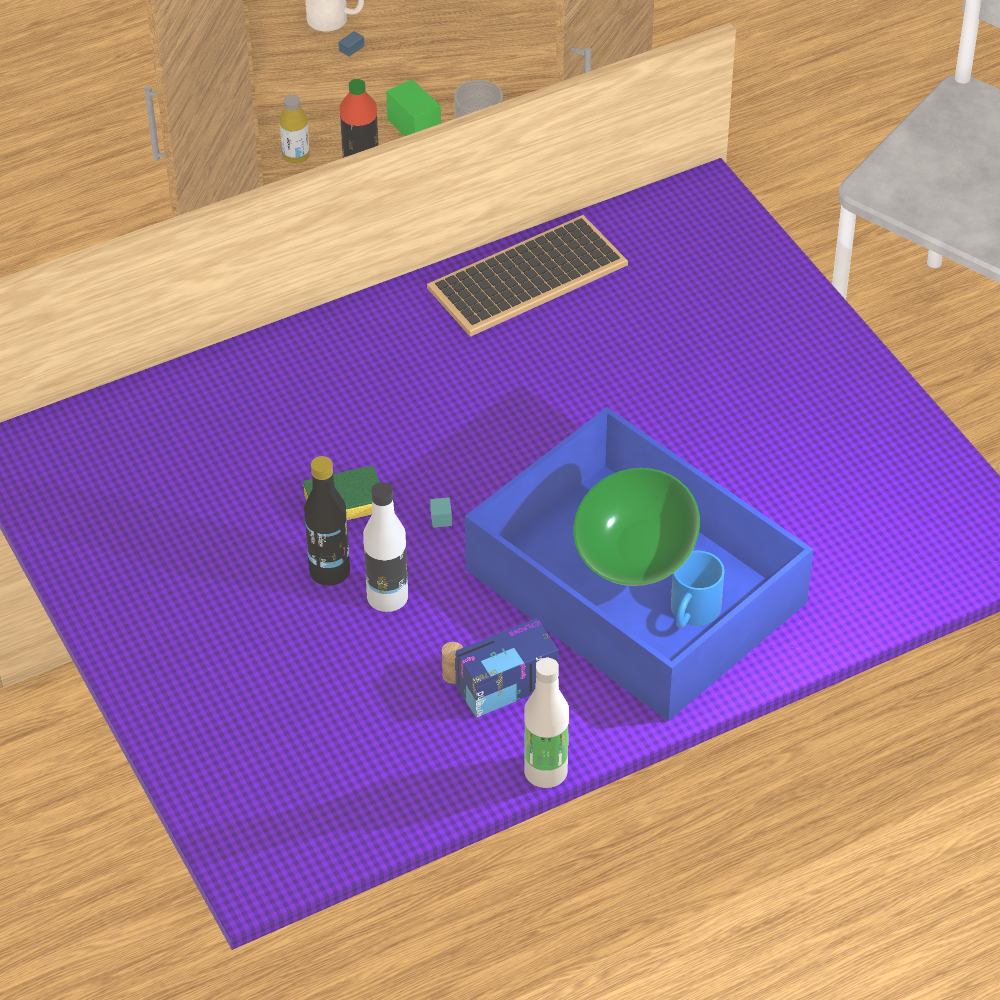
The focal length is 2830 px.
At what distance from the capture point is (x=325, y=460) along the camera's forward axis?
13.068ft

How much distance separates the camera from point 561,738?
12.523ft

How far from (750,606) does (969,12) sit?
1.524 meters

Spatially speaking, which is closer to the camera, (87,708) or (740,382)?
(740,382)

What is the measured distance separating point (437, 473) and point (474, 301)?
1.175 feet

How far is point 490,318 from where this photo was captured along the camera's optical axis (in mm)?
4478

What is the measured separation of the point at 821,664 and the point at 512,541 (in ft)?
1.629

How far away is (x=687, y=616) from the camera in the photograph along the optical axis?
4055 millimetres

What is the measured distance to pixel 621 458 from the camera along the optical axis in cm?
423.7

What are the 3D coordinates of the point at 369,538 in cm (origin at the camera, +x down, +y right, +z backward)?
(5.4, -18.4, -399.7)

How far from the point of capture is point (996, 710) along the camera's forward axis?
474.6 cm

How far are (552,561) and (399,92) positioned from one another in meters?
1.400

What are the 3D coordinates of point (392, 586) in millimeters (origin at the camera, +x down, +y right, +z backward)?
(124, -154, -4058)

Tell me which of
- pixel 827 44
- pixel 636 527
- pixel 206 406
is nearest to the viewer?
pixel 636 527

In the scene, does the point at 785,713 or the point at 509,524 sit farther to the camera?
the point at 785,713

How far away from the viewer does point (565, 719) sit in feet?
12.452

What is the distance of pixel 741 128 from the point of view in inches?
225.63
